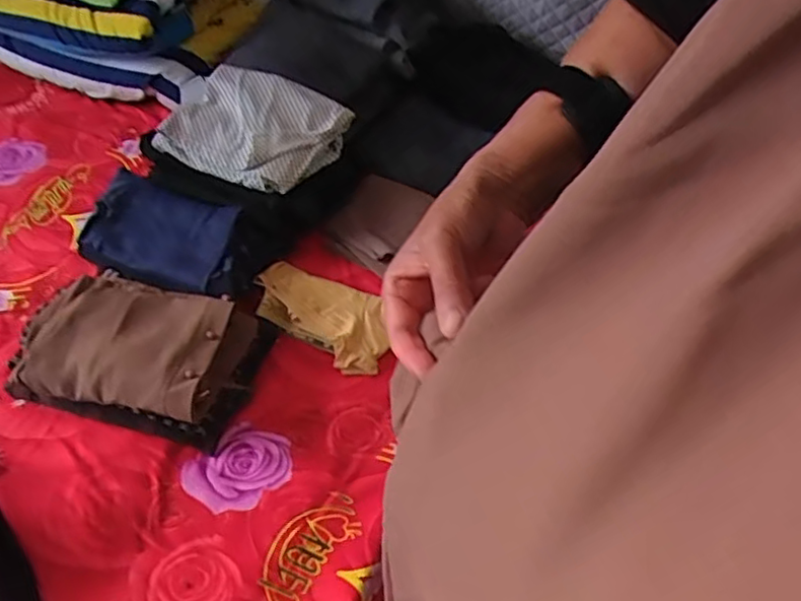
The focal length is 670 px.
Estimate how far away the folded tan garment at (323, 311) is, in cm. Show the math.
Edges: (261, 299), (389, 346)
True span ≈ 20.6 cm
Apparent span = √((389 - 261)² + (346 - 299)²) = 136 px
Depth = focal length · true span / apparent span = 670 · 20.6 / 136 = 101.5 cm
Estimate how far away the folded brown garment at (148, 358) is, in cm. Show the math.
Edges: (29, 321), (237, 367)
True span ≈ 29.5 cm
Apparent span = √((237 - 29)² + (367 - 321)²) = 213 px
Depth = focal length · true span / apparent span = 670 · 29.5 / 213 = 92.8 cm
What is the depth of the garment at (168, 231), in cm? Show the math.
Edges: (92, 213), (226, 259)
True span ≈ 22.3 cm
Apparent span = √((226 - 92)² + (259 - 213)²) = 142 px
Depth = focal length · true span / apparent span = 670 · 22.3 / 142 = 105.2 cm
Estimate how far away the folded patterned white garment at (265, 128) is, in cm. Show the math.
Edges: (183, 103), (336, 159)
True span ≈ 26.6 cm
Apparent span = √((336 - 183)² + (159 - 103)²) = 163 px
Depth = focal length · true span / apparent span = 670 · 26.6 / 163 = 109.3 cm
